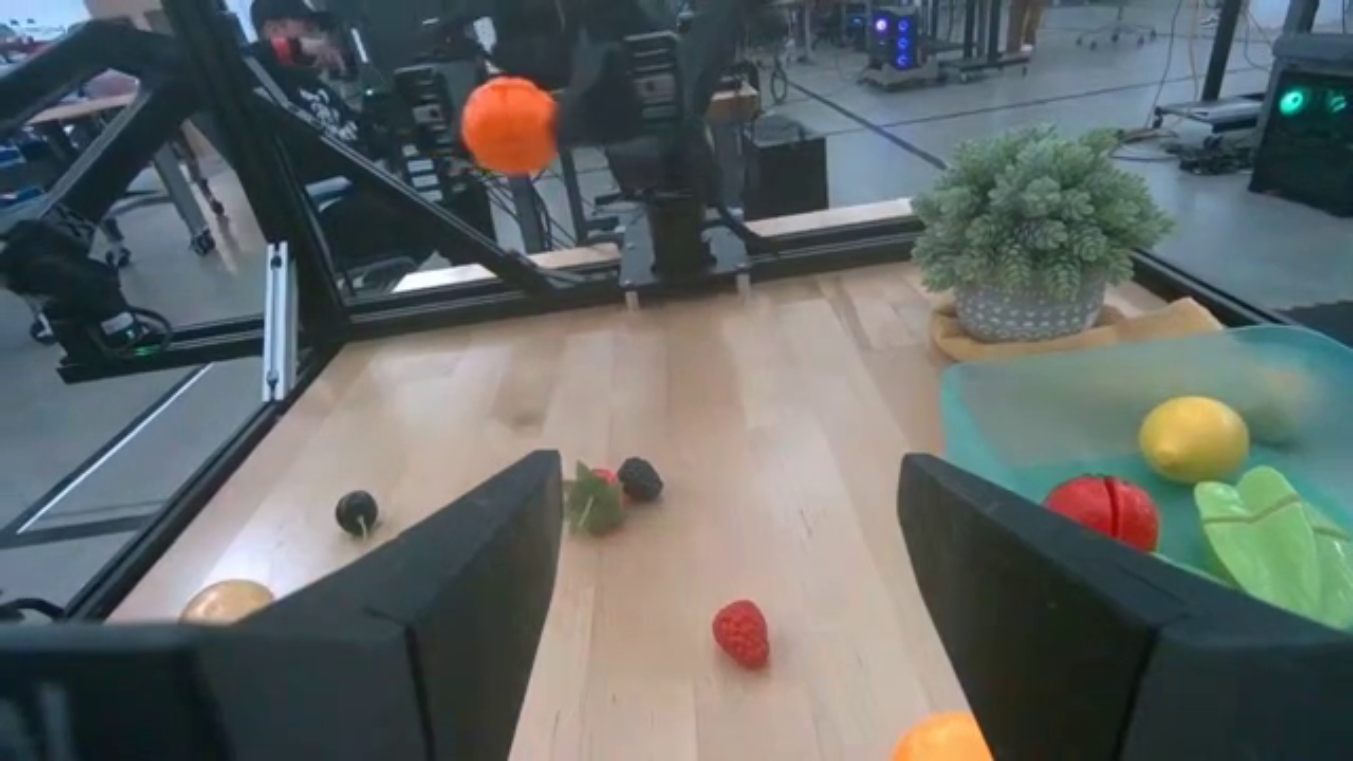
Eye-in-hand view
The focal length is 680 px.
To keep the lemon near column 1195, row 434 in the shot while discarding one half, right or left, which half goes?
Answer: Left.
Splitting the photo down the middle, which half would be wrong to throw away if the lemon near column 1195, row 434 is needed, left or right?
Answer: Right.
